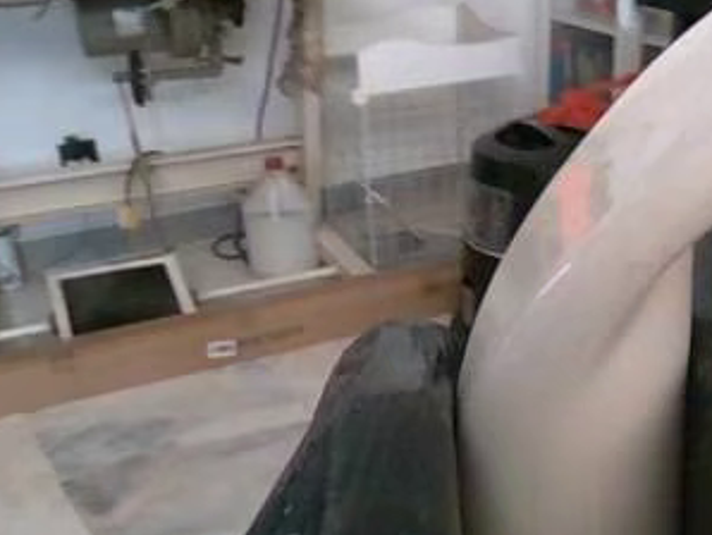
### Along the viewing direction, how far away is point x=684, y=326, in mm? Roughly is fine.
Roughly 72 mm

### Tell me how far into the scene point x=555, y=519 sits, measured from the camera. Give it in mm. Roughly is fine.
Roughly 73 mm

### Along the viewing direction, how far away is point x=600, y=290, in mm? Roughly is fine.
Roughly 63 mm

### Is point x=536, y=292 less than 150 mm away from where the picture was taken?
Yes

